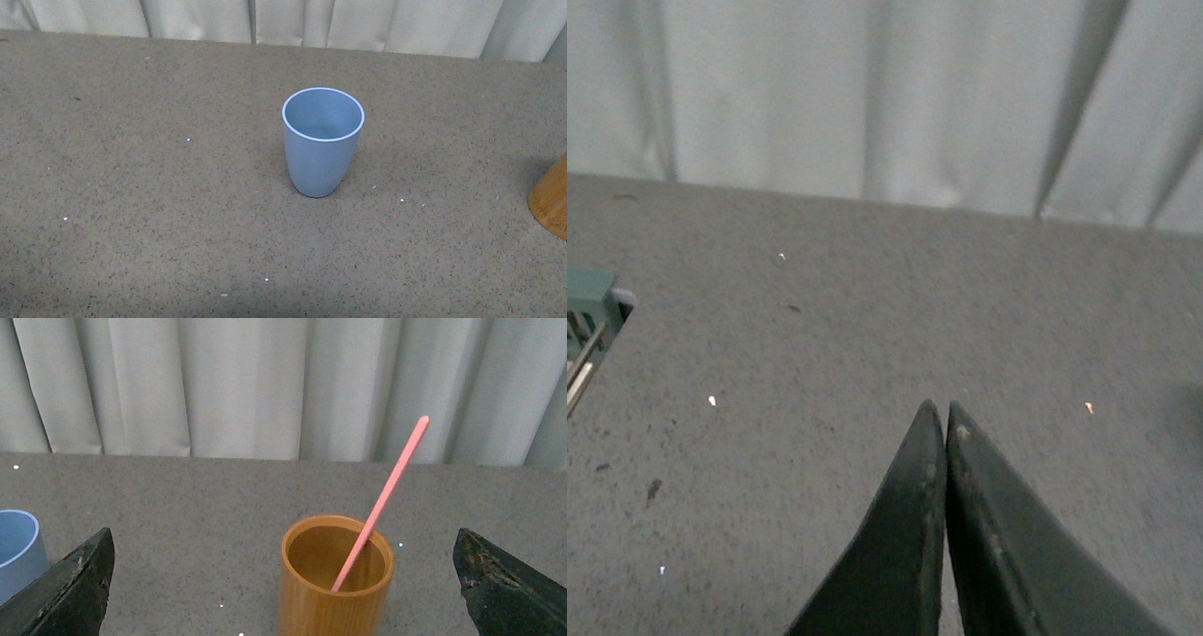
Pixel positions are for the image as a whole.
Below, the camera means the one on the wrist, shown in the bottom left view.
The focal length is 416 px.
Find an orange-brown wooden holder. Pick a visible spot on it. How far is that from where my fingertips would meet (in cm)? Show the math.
Where the fingertips would meet: at (274, 538), depth ≈ 10.0 cm
Orange-brown wooden holder: at (336, 614), depth ≈ 28.5 cm
Ahead = object depth − fingertip depth = 28.5 − 10.0 = 18.5 cm
Right of the fingertips ≈ 5.7 cm
Down from the fingertips ≈ 9.4 cm
Total distance = √(ahead² + right² + down²) = √(18.5² + 5.7² + 9.4²) = 21.5 cm
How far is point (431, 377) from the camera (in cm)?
60.2
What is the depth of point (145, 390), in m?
0.59
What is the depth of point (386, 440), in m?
0.68
